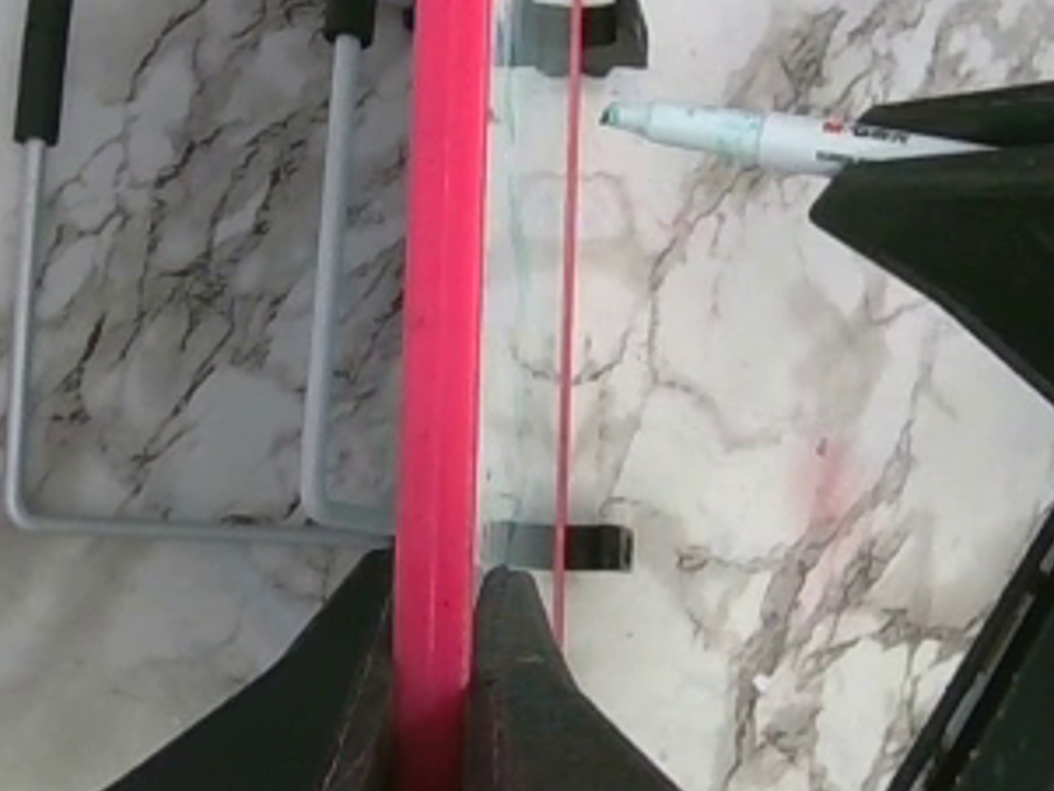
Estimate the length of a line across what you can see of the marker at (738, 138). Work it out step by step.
Actual span ≈ 5.7 cm
Opposite edges: (606, 125), (919, 157)
Span in pixels = √((919 - 606)² + (157 - 125)²) = 315 px
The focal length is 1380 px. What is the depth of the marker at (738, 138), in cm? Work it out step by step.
Depth = focal length × actual span / span in pixels = 1380 × 5.7 / 315 = 25.0 cm
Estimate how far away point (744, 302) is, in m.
0.452
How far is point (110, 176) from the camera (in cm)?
33.7
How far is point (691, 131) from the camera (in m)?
0.250
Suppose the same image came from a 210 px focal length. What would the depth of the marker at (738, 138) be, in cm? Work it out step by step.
Depth = focal length × actual span / span in pixels = 210 × 5.7 / 315 = 3.8 cm
